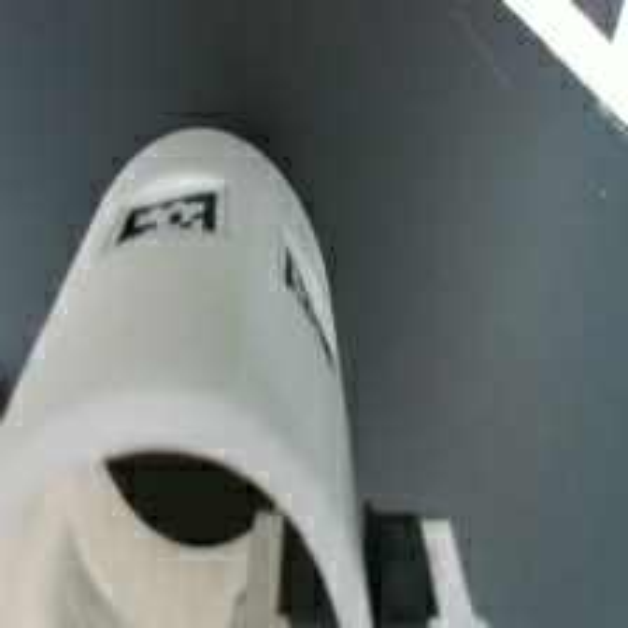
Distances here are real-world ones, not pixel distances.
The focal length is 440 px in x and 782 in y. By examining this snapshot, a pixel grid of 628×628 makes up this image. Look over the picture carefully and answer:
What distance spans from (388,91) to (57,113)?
0.109 meters

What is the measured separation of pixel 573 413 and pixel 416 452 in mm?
67

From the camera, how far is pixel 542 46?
161 millimetres

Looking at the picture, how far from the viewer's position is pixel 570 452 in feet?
0.606

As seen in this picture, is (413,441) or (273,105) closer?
(273,105)

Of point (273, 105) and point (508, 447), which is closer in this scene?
point (273, 105)

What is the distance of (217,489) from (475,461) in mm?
104

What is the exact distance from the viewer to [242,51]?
0.484ft

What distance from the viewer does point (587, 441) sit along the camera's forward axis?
0.185 m

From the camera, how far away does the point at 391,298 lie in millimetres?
166

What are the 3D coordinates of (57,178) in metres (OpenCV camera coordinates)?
(-0.085, -0.024, 0.145)

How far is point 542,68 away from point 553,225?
0.110 feet

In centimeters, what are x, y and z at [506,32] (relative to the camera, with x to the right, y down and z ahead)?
(6.7, -5.6, 15.9)

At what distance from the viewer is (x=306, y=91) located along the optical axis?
15.2 cm

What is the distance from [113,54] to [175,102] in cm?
2.0

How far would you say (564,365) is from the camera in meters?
0.179

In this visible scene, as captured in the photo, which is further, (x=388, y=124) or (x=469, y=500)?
(x=469, y=500)

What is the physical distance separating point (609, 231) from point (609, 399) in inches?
1.58

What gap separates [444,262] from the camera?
6.56 inches

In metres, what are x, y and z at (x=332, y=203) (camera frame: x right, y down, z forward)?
(0.005, -0.021, 0.158)

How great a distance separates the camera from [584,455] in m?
0.186
